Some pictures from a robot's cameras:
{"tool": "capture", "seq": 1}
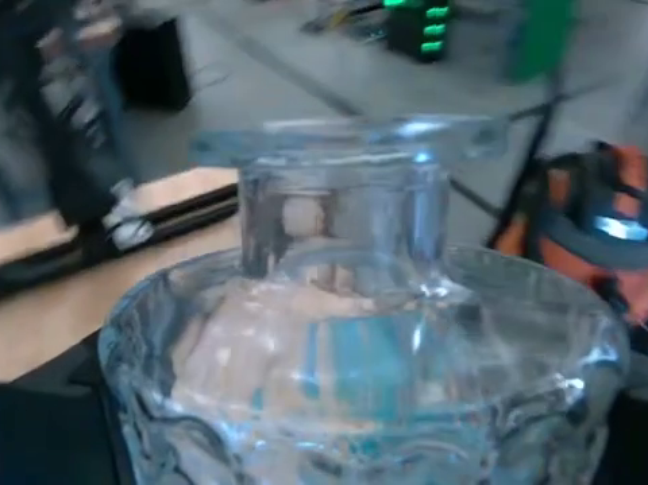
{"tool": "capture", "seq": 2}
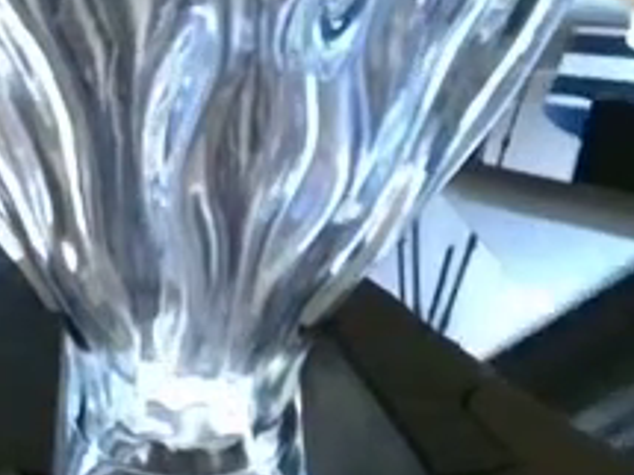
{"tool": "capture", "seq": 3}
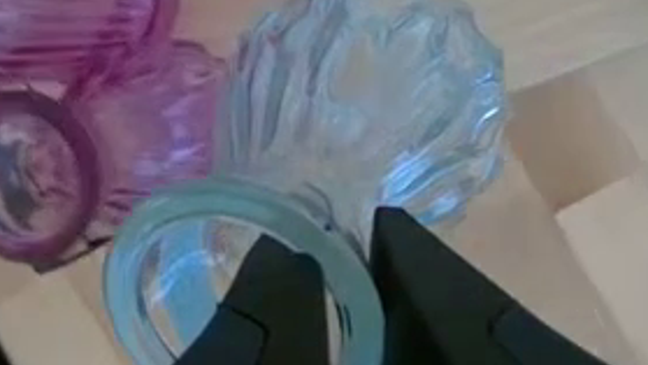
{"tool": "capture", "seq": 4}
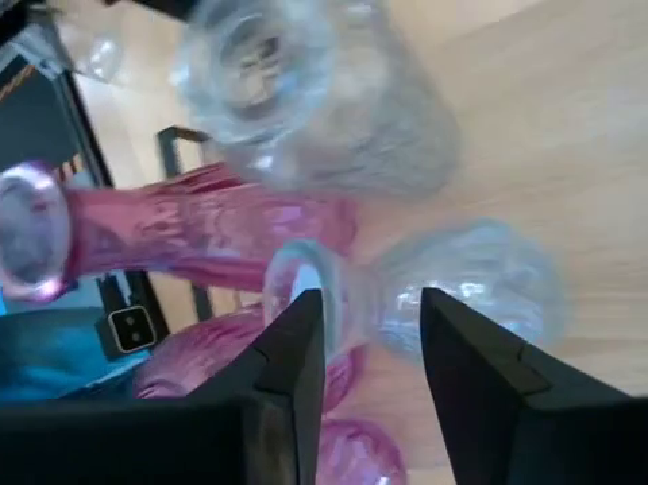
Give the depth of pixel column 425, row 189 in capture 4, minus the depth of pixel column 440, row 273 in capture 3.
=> 0.12m.
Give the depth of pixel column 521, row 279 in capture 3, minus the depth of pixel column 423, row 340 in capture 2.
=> 0.31m.
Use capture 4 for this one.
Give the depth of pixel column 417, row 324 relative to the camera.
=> 0.22m.
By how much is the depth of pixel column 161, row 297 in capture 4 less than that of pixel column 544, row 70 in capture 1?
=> 2.69m.
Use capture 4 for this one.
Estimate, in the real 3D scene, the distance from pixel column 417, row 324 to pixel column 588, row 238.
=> 0.08m.
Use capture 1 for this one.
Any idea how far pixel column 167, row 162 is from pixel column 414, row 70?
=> 1.94m.
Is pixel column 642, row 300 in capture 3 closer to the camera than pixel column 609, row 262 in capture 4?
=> No.
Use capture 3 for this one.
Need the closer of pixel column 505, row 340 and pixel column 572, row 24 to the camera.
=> Pixel column 505, row 340.
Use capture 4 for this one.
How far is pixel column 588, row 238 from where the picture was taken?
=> 0.19m.
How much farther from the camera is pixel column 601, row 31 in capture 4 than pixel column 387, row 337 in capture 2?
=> 0.09m.
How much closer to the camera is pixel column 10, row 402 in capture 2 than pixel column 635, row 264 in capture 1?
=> 1.25m.
